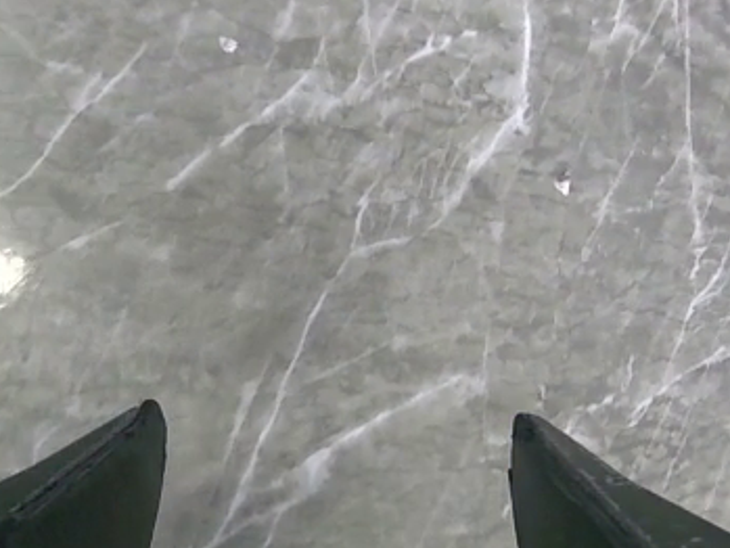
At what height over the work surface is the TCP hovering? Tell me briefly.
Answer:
The fingertips are 19.0 cm off the work surface.
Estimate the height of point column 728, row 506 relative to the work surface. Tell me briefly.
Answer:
Point column 728, row 506 is 0.0 cm above the work surface.
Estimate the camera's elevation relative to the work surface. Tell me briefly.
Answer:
The lens's height over the work surface is 32.8 cm.
